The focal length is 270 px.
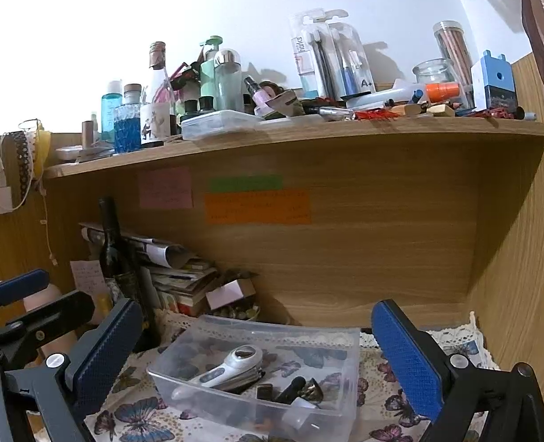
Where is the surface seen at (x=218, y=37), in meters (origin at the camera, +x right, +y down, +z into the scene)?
(-0.088, -0.322, 0.397)

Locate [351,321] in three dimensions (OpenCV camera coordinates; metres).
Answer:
(0.159, 0.197, 0.499)

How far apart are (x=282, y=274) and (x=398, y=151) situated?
308 mm

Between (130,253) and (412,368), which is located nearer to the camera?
(412,368)

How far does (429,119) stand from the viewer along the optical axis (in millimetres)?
212

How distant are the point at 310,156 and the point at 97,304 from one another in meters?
0.507

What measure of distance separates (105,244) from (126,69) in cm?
44.5

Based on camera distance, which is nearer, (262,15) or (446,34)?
(446,34)

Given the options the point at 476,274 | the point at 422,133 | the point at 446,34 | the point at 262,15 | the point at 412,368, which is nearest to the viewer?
the point at 412,368

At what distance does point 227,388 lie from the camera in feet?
1.068

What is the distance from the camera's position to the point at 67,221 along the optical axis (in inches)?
17.55

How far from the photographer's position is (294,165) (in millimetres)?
471

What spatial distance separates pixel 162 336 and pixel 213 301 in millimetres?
129

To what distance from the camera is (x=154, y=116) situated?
0.324m

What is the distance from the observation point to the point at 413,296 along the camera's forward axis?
0.456 m

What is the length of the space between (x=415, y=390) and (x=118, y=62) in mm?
797

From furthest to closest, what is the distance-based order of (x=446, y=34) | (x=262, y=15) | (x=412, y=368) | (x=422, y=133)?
(x=262, y=15)
(x=446, y=34)
(x=422, y=133)
(x=412, y=368)

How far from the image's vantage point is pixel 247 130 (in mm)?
262

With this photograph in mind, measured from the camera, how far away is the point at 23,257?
34.9 cm

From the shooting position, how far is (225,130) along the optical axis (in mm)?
256

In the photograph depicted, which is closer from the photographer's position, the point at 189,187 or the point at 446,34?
the point at 446,34

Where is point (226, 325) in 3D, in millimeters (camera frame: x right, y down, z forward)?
(-73, 172, 425)

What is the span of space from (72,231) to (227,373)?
417 mm
